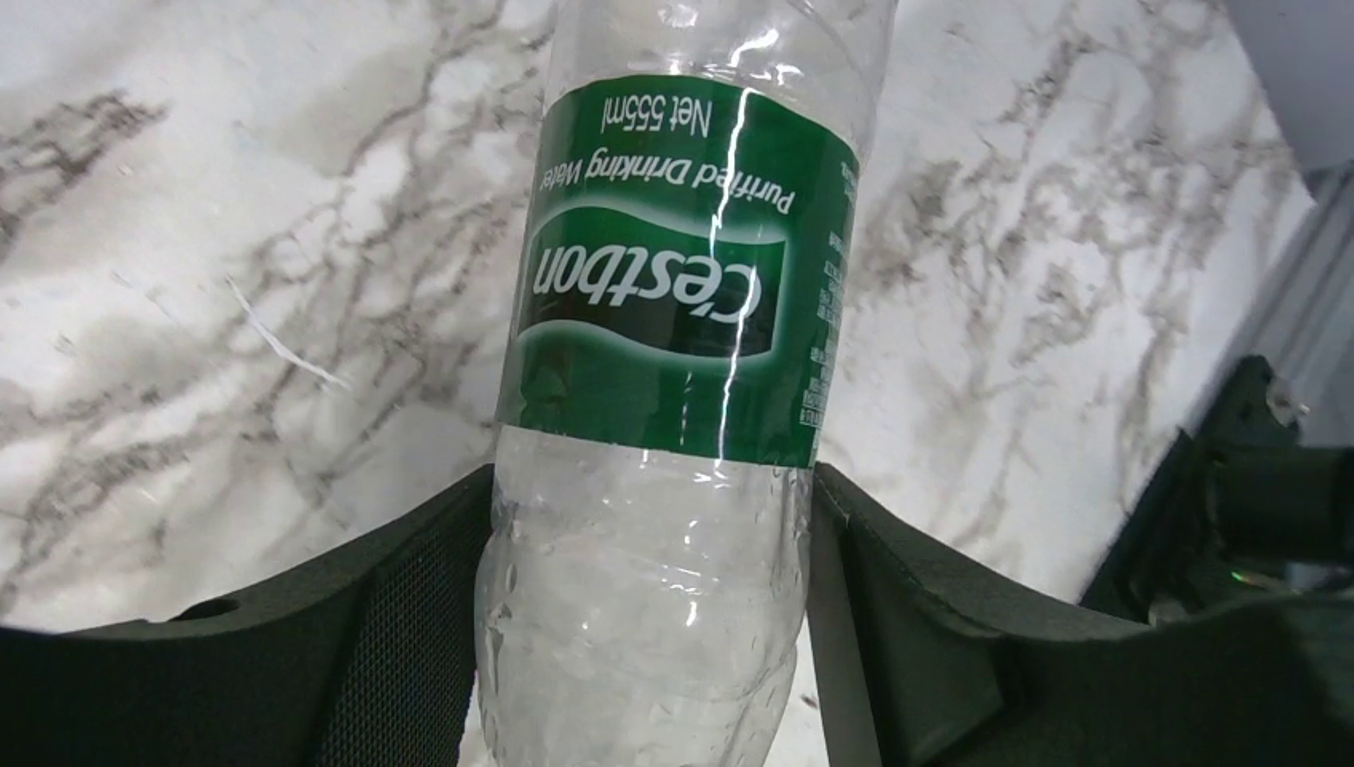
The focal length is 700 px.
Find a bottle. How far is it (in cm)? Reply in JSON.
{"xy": [712, 95], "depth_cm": 10.1}
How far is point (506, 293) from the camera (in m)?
0.225
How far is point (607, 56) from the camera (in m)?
0.105
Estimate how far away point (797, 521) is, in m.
0.114
